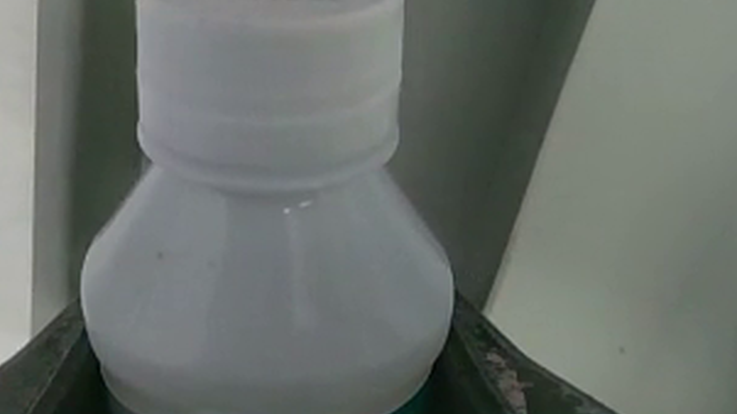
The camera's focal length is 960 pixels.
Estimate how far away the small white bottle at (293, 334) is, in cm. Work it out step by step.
True span ≈ 4.0 cm
Edge pixels: (91, 334), (444, 334)
Span in pixels = 444 - 91 = 353 px
Distance from the camera = focal length × true span / span in pixels = 960 × 4.0 / 353 = 10.9 cm
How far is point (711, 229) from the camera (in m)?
0.16
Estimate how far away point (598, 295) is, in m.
0.18
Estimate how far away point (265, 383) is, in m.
0.10
